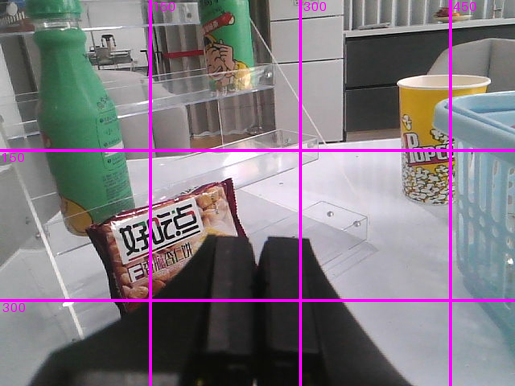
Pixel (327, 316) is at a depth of 79 millimeters.
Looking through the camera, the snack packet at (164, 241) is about 351 millimeters away.
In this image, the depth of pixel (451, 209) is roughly 572 millimeters.
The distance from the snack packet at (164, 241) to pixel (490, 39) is 1651 millimeters.
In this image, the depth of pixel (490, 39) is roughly 1541 millimeters.
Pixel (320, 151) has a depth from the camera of 881 millimeters.
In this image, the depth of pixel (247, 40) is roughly 514 millimeters.
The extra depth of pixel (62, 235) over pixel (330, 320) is 269 millimeters.
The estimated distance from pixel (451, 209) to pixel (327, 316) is 559 millimeters.
